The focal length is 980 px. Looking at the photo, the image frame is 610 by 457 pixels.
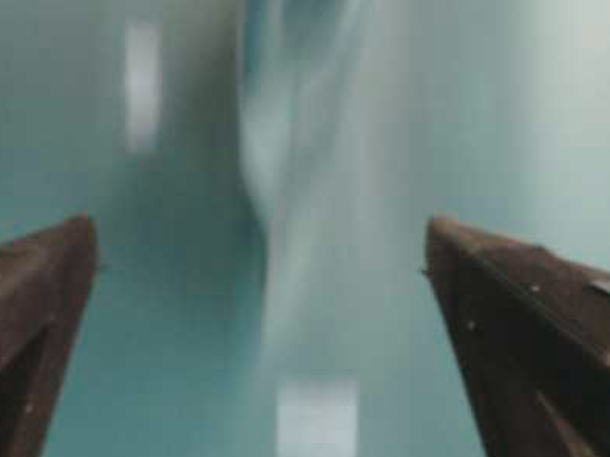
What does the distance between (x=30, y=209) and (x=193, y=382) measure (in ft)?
0.20

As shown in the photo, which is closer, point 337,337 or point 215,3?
point 337,337

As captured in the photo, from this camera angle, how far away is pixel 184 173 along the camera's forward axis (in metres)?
0.25

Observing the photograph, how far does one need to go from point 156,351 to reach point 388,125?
0.08 metres

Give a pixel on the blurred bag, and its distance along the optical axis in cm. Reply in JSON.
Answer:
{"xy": [311, 57], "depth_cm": 26.2}

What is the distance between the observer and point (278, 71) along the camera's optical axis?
0.853 ft

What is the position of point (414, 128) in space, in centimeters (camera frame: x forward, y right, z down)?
(25.4, 2.8, -2.6)

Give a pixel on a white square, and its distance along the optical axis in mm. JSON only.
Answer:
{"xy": [318, 429], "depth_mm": 224}

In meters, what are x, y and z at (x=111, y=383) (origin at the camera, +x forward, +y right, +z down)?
(0.227, -0.044, 0.036)

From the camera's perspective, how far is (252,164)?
0.25 m

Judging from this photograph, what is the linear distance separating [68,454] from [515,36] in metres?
0.16

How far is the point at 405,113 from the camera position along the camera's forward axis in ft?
0.84

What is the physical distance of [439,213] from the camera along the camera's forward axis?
245 mm

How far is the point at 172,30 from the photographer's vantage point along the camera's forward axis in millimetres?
264

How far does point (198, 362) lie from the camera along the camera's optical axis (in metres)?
0.23

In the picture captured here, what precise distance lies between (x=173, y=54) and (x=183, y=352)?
0.08 m

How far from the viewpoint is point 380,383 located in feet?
0.75
